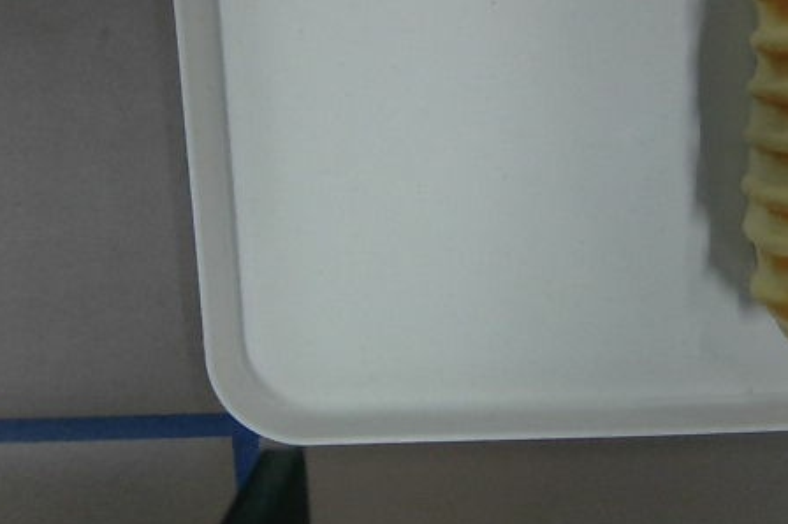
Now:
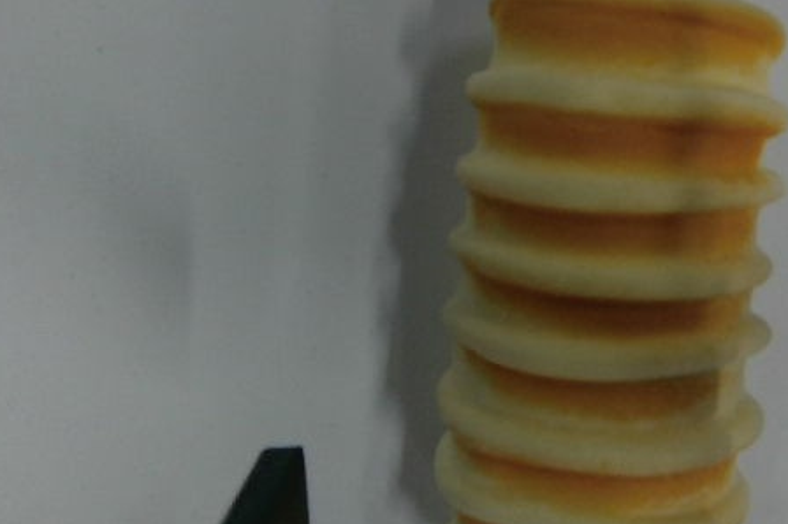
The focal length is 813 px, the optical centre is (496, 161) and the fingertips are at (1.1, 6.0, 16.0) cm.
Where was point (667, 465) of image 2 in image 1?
out of view
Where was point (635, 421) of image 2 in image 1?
out of view
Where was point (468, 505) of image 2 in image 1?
[786, 249]
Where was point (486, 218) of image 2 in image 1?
[783, 68]
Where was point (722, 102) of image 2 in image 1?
out of view
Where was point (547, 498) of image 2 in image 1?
out of view
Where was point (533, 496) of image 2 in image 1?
out of view
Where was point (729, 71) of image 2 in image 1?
out of view
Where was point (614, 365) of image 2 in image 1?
out of view
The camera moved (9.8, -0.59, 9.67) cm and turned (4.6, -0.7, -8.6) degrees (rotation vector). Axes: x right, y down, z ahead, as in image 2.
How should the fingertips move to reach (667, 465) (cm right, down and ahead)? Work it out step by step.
Match in image 1: out of view, so can't triangulate
Estimated depth ≈ 15.3 cm
Right of the camera = (x - centre x) × depth / focal length = (667 - 496) × 15.3 / 813 = 3.2 cm
Down from the camera = (y - centre y) × depth / focal length = (465 - 161) × 15.3 / 813 = 5.7 cm
From the fingertips = (right, down, depth) - fingertips = (3.2, 5.7, 15.3) - (1.1, 6.0, 16.0) = (2.1, -0.3, -0.7) cm
Between the fingers? maybe
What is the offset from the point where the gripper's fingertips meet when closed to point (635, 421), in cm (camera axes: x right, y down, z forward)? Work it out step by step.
Match in image 1: out of view, so can't triangulate
Estimated depth ≈ 15.5 cm
Right of the camera = (x - centre x) × depth / focal length = (635 - 496) × 15.5 / 813 = 2.7 cm
Down from the camera = (y - centre y) × depth / focal length = (421 - 161) × 15.5 / 813 = 5.0 cm
From the fingertips = (right, down, depth) - fingertips = (2.7, 5.0, 15.5) - (1.1, 6.0, 16.0) = (1.6, -1.0, -0.5) cm
Between the fingers? maybe
